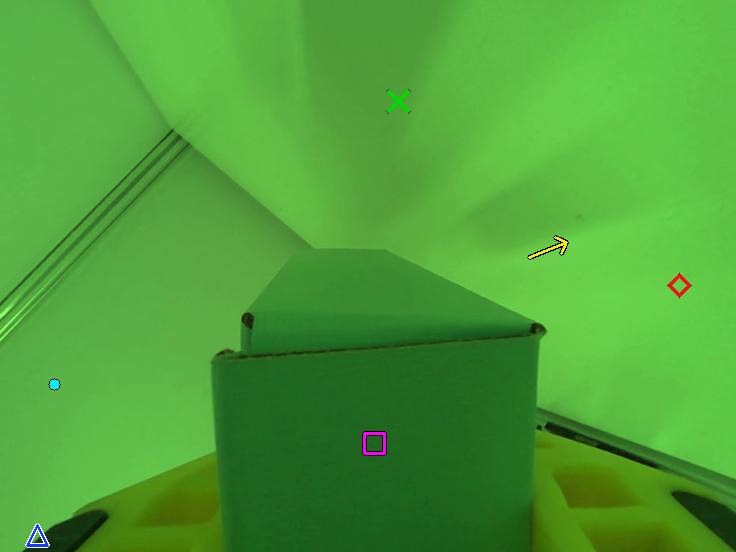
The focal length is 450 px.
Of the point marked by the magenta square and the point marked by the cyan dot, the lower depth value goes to the point marked by the magenta square.
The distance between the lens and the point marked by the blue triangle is 27.0 inches.
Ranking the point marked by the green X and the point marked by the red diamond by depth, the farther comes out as the point marked by the green X.
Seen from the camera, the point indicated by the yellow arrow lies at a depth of 8.8 inches.
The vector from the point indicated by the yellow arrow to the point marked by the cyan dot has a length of 31.0 inches.
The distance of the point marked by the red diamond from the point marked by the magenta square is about 7.5 inches.
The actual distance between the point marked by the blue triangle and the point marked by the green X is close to 33.6 inches.
